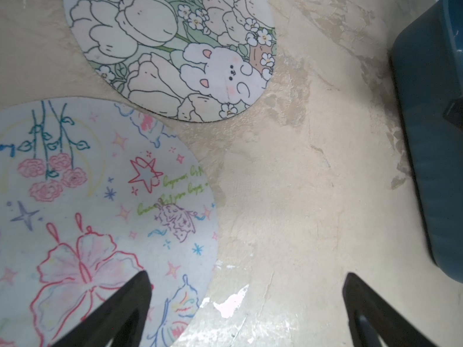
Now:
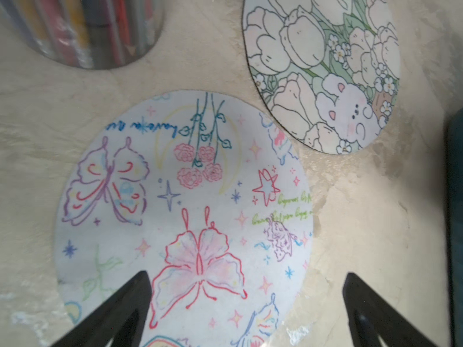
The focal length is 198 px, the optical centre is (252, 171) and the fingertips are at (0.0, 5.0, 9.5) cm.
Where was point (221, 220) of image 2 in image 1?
[99, 221]
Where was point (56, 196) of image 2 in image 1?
out of view
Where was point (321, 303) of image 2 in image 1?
[248, 267]
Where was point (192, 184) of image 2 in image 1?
[52, 196]
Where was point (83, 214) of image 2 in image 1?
out of view
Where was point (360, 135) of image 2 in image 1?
[244, 93]
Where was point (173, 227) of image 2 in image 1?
[40, 245]
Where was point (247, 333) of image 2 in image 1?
[164, 322]
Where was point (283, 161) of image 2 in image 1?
[158, 143]
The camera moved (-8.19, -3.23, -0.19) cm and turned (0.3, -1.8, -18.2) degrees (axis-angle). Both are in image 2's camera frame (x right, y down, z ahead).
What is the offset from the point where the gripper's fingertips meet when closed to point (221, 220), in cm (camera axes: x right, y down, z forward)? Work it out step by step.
Match in image 1: (99, 221)
Lens distortion: small
Corrected for the turn = (99, 221) rotated by (-0.3, 1.8, 18.2) degrees = (101, 173)
Disparity in x = 101 − 221 = -120 px
Pixels from centre = 101 − 252 = -151 px
Depth = (focal length × move right − pixels from centre × move ahead) ÷ disparity = (198 × (-8.19) − (-151) × (-0.19)) ÷ (-120) = (-1621.62 − 28.69) ÷ (-120) = -1650.31 ÷ (-120) = 13.8 cm
Right of the camera ≈ -2.2 cm
Down from the camera ≈ 3.2 cm
Offset = (right, down, depth) − fingertips = (-2.2, 3.2, 13.8) − (0.0, 5.0, 9.5) = (-2.2, -1.8, 4.3) cm
If I closed now, would that point be between the fingertips? no
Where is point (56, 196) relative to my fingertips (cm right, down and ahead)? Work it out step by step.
Match in image 1: out of view, so can't triangulate
Depth by eye ≈ 10.6 cm
Right of the camera = (x − centre x) × depth ÷ focal length = (56 − 252) × 10.6 ÷ 198 = -10.5 cm
Down from the camera = (y − centre y) × depth ÷ focal length = (196 − 171) × 10.6 ÷ 198 = 1.3 cm
Offset = (right, down, depth) − fingertips = (-10.5, 1.3, 10.6) − (0.0, 5.0, 9.5) = (-10.5, -3.7, 1.1) cm
If I closed now, would that point be between the fingertips? no
